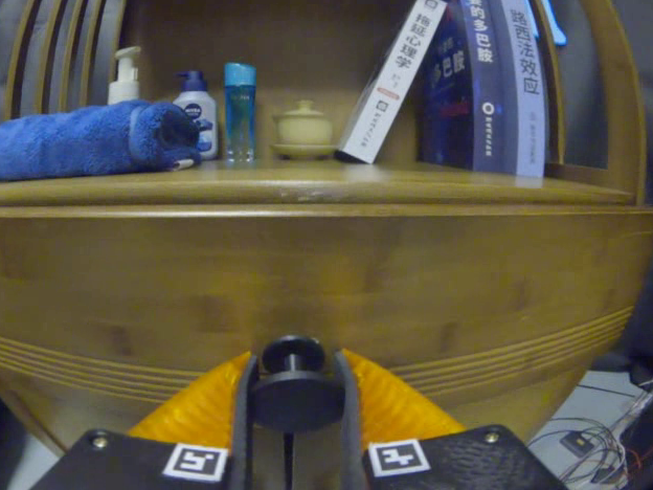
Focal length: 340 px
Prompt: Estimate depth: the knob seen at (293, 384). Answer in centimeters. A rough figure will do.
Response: 12

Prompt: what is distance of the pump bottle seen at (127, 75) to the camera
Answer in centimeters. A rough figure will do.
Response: 34

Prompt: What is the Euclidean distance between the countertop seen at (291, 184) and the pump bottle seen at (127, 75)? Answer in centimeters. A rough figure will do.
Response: 37

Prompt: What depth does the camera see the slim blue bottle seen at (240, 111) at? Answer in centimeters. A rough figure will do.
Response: 38

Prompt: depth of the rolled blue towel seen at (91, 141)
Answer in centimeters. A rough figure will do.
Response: 18

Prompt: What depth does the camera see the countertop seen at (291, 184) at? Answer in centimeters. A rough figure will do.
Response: 16

